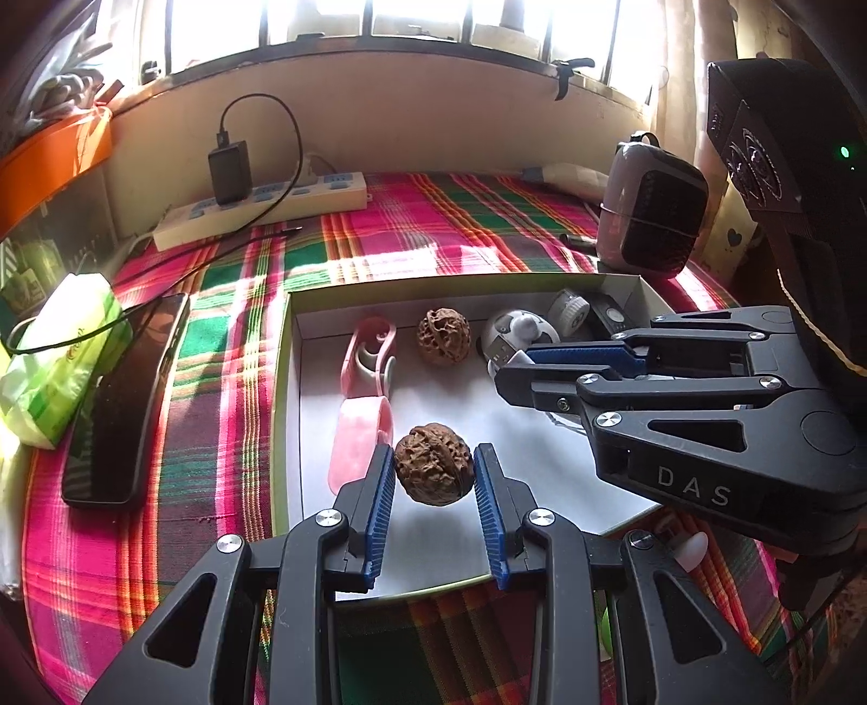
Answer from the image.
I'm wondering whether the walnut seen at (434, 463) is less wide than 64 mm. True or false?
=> true
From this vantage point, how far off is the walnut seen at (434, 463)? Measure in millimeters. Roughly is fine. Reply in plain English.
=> Around 105 mm.
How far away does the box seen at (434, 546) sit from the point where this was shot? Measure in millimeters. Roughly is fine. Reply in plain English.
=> 116 mm or so.
